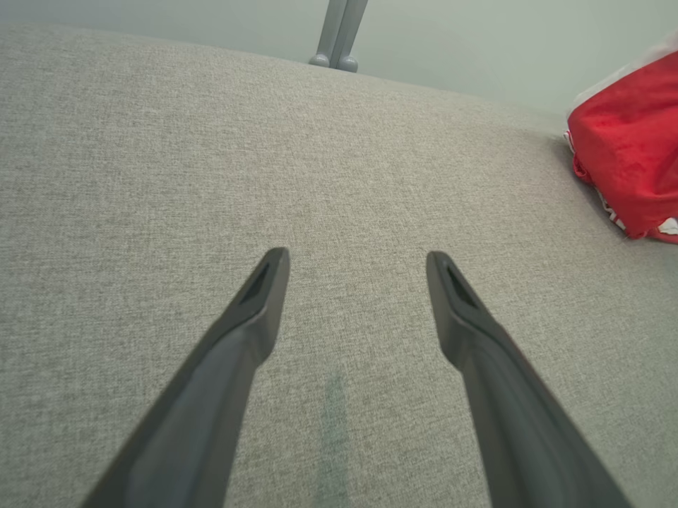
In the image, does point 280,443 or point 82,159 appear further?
point 82,159

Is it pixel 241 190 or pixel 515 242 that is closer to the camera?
pixel 241 190

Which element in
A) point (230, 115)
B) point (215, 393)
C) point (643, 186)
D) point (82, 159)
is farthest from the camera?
point (643, 186)

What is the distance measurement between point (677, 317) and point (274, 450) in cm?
34.2

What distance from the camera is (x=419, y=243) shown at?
0.218 meters

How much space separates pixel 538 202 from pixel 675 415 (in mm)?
180

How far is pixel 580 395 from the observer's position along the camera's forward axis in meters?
0.199

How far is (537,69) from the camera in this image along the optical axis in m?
0.687

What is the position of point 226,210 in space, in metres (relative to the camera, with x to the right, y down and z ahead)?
(-0.061, -0.024, 0.187)

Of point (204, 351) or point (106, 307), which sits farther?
point (106, 307)

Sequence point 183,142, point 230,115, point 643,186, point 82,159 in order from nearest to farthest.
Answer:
point 82,159, point 183,142, point 230,115, point 643,186

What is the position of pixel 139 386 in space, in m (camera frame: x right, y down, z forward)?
(-0.077, 0.051, 0.133)

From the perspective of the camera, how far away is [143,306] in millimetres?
148

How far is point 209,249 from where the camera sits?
17.2 centimetres

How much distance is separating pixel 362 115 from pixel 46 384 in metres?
0.261

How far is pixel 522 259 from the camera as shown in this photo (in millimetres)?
243

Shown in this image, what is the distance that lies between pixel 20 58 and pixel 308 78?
0.201 m

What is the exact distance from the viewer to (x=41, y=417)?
11.9cm

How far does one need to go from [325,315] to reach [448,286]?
3.55 inches

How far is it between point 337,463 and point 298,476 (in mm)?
17

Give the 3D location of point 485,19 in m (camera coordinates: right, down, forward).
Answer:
(0.260, -0.417, 0.579)

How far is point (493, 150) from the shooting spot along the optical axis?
0.318 meters

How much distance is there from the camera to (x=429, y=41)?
0.592 meters
